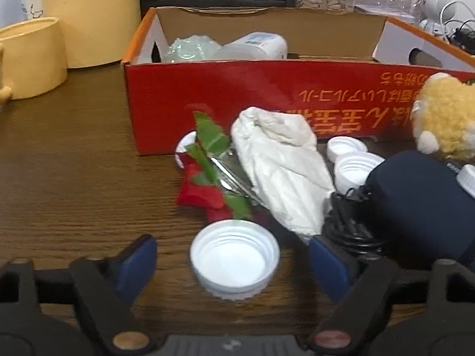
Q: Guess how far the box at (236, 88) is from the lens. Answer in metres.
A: Looks like 0.226 metres.
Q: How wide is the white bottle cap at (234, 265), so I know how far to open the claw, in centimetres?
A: I'd put it at 4.2 centimetres.
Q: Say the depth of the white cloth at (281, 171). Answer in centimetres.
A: About 17.1 centimetres from the camera.
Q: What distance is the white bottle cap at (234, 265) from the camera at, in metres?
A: About 0.150 metres from the camera.
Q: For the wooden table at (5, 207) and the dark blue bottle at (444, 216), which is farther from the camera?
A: That's the wooden table.
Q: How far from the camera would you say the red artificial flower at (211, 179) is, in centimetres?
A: It's about 17.6 centimetres away.
